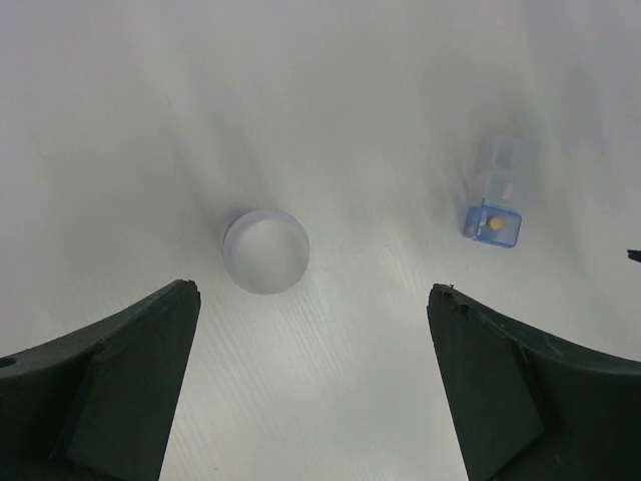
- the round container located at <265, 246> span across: 0.045 meters.
